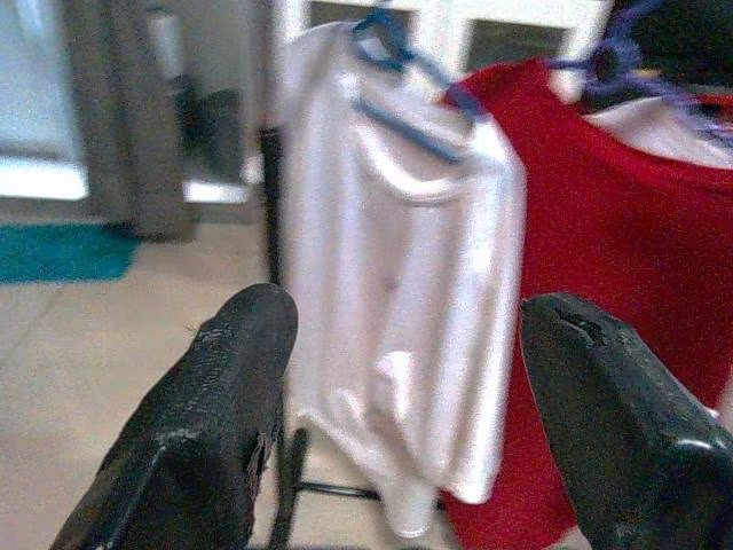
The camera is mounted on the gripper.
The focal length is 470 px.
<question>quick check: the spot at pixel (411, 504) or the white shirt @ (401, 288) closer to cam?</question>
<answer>The white shirt @ (401, 288)</answer>
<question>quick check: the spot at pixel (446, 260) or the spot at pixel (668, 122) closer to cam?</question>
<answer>The spot at pixel (446, 260)</answer>
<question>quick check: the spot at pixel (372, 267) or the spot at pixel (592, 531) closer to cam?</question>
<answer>The spot at pixel (592, 531)</answer>
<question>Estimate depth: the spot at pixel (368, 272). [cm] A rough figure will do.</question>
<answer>48 cm</answer>
